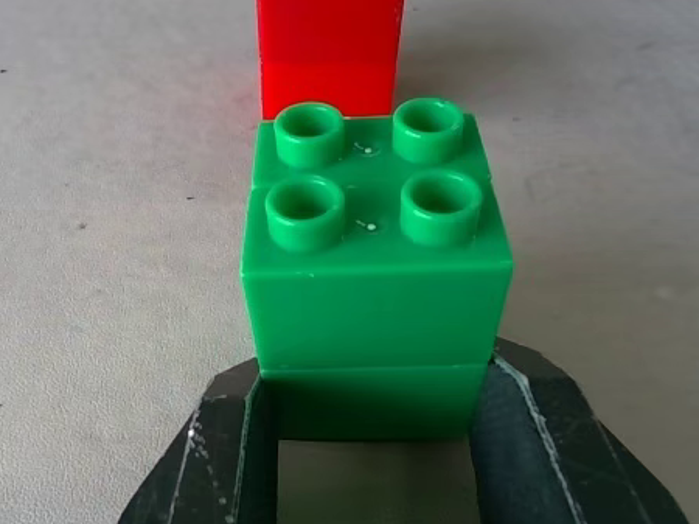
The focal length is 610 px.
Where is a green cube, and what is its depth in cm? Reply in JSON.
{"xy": [376, 280], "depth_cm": 7.6}
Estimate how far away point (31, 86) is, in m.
0.171
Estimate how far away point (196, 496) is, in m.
0.066
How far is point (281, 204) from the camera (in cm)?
7.9
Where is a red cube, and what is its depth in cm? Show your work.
Location: (330, 41)
Edges: (258, 40), (398, 40)
Size in pixels = 398 − 258 = 140 px
Actual size ≈ 3.1 cm
Distance = focal length × actual size ÷ size in pixels = 610 × 3.1 ÷ 140 = 13.5 cm
